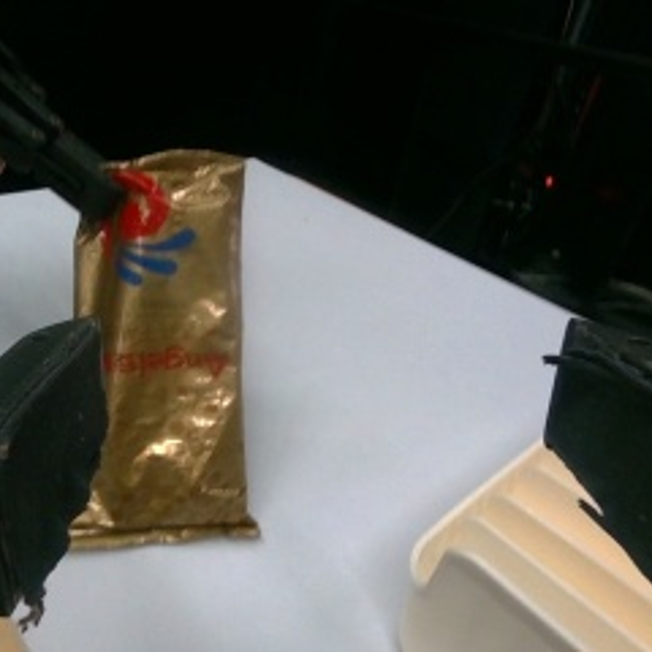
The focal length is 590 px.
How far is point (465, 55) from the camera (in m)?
1.440
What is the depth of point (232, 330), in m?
0.286
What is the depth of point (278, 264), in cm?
54.0
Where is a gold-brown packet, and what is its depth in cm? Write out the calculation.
Position in the image: (158, 254)
Edge pixels: (148, 157), (165, 542)
Apparent size = √((165 - 148)² + (542 - 157)²) = 385 px
Actual size ≈ 18.4 cm
Distance = focal length × actual size / apparent size = 590 × 18.4 / 385 = 28.2 cm
